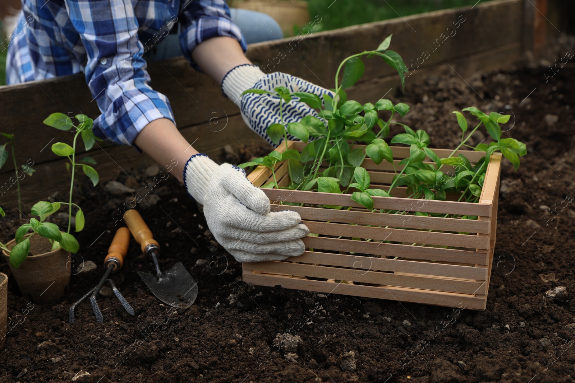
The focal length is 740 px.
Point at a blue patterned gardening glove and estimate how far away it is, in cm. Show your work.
Pixel: (268, 103)
Edge pixels: (221, 86), (317, 112)
Apparent span = sqrt((317 - 221)**2 + (112 - 86)**2) = 99 px
True span ~ 16.0 cm
Depth = focal length * true span / apparent span = 740 * 16.0 / 99 = 119.6 cm
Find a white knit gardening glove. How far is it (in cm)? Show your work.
Pixel: (242, 213)
Edge pixels: (185, 163), (295, 255)
Apparent span = sqrt((295 - 185)**2 + (255 - 163)**2) = 143 px
True span ~ 19.0 cm
Depth = focal length * true span / apparent span = 740 * 19.0 / 143 = 98.3 cm
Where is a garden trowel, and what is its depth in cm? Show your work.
Pixel: (166, 281)
Edge pixels: (126, 212), (187, 308)
Apparent span = sqrt((187 - 126)**2 + (308 - 212)**2) = 114 px
True span ~ 16.4 cm
Depth = focal length * true span / apparent span = 740 * 16.4 / 114 = 106.5 cm
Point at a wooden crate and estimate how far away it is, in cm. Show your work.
Pixel: (403, 230)
Edge pixels: (244, 263), (493, 244)
Apparent span = sqrt((493 - 244)**2 + (263 - 244)**2) = 250 px
True span ~ 33.0 cm
Depth = focal length * true span / apparent span = 740 * 33.0 / 250 = 97.7 cm
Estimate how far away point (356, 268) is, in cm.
99.9
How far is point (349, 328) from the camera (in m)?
0.967
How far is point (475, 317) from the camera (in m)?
0.975
